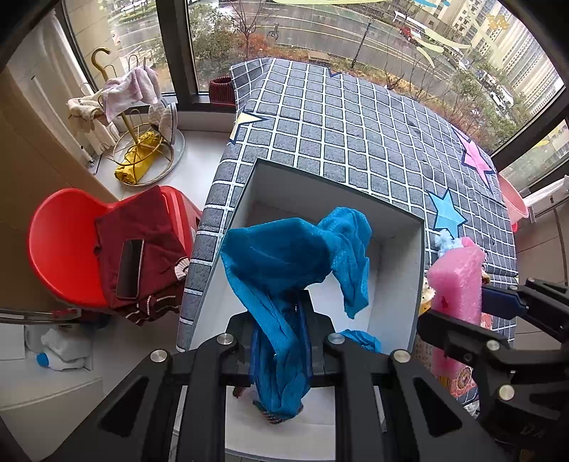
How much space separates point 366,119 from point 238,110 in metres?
0.307

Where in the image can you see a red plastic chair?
(60, 245)

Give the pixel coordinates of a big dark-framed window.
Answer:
(178, 53)

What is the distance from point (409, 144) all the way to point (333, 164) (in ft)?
0.738

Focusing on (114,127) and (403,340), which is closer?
(403,340)

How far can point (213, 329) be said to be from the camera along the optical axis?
24.4 cm

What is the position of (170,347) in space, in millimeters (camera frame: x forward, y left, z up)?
(712, 424, -409)

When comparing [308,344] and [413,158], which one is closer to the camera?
[308,344]

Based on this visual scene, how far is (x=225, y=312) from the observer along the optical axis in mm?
254

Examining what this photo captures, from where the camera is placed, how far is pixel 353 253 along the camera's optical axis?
101 mm

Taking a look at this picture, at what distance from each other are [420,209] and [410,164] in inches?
4.01

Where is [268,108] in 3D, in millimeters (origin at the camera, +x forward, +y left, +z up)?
(354, 19, 250)

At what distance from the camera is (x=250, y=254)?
0.304ft

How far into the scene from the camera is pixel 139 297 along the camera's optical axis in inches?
17.73

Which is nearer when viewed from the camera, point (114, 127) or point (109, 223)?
point (109, 223)

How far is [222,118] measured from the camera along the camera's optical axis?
901 millimetres

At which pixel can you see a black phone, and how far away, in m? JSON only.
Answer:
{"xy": [130, 268], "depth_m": 0.470}

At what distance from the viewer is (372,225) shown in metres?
0.268

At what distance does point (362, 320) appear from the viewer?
0.270m

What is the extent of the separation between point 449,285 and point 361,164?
31.5 centimetres
